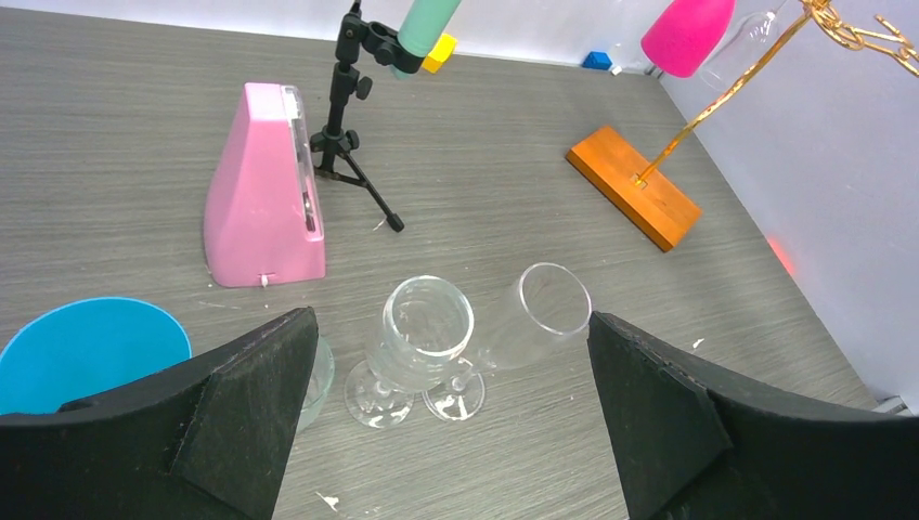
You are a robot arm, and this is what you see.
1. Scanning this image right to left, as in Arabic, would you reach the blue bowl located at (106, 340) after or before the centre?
after
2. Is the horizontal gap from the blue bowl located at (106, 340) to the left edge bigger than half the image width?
no
